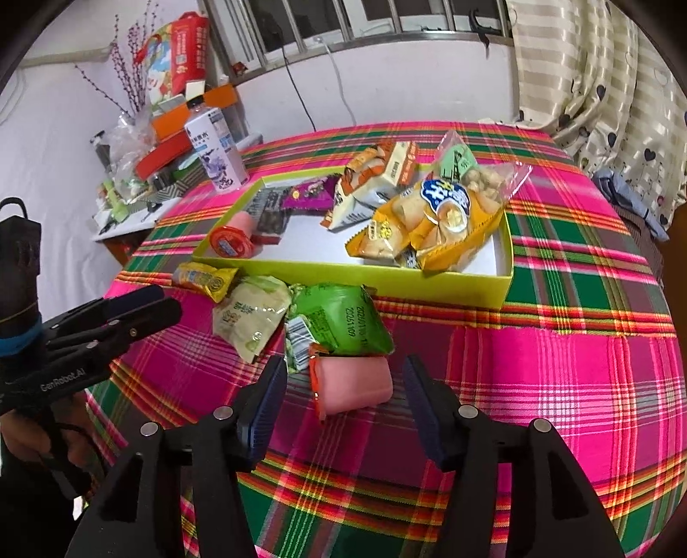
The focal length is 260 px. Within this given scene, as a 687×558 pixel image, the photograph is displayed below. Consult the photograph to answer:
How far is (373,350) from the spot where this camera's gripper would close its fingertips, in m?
0.019

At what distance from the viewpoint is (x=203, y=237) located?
0.326m

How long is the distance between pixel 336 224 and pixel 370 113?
0.603 meters

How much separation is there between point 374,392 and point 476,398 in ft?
0.200

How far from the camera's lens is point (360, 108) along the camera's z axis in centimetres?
62.3

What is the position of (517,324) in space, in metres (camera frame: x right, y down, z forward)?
(0.117, 0.022, 0.148)

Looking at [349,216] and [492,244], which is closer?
[492,244]

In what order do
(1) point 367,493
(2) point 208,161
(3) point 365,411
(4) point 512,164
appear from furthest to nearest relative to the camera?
(2) point 208,161
(4) point 512,164
(3) point 365,411
(1) point 367,493

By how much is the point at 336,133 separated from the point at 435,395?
55.7cm

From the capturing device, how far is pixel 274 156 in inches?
18.96

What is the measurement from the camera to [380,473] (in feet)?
0.382

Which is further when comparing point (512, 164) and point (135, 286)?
point (135, 286)

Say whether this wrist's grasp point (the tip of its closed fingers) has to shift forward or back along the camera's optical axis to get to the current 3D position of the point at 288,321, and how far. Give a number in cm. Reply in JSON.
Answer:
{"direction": "forward", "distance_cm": 3.9}

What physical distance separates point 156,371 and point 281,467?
15.5 centimetres

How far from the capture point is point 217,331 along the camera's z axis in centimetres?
19.4

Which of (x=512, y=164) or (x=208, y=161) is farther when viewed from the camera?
(x=208, y=161)

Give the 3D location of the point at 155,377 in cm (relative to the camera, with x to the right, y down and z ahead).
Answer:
(-17.5, 8.0, 19.0)

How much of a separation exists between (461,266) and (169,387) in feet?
0.811

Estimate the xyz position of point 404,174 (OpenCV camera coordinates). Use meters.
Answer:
(0.046, -0.088, 0.181)

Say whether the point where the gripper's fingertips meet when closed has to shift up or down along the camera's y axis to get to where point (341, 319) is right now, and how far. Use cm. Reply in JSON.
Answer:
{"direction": "up", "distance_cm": 2.1}

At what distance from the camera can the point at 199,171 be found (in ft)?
1.817

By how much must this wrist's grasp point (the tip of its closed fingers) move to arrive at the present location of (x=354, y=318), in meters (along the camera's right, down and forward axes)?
(0.005, -0.022, 0.014)

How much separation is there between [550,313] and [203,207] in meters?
0.493

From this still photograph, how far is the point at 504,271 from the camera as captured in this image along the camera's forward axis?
15.9 cm

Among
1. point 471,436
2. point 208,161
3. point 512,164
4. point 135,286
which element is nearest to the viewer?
point 471,436

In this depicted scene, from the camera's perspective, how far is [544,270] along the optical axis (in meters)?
0.168

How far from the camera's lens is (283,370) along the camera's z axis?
4.25 inches
